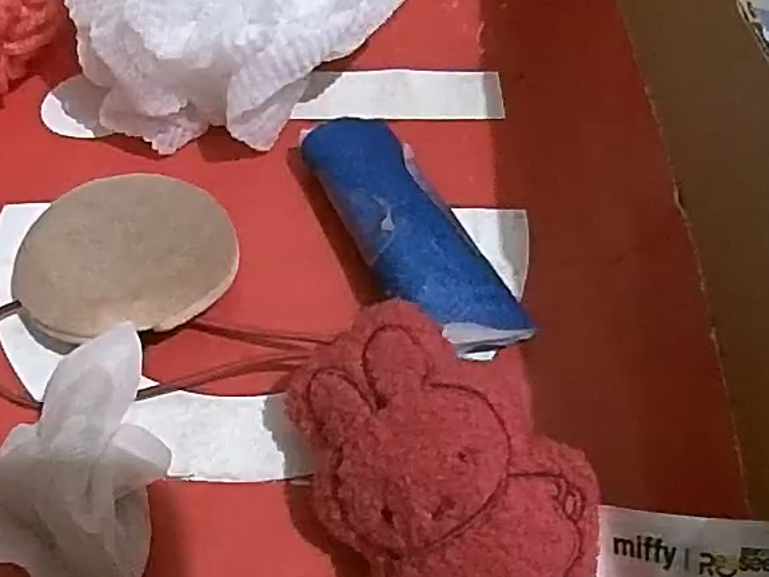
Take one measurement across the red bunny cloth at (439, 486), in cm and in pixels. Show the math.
Real span ≈ 3.8 cm
Edges: (359, 550), (529, 417)
Span in pixels = √((529 − 359)² + (550 − 417)²) = 216 px
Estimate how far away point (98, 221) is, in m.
0.197
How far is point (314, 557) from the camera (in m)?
0.162
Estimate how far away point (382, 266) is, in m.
0.180
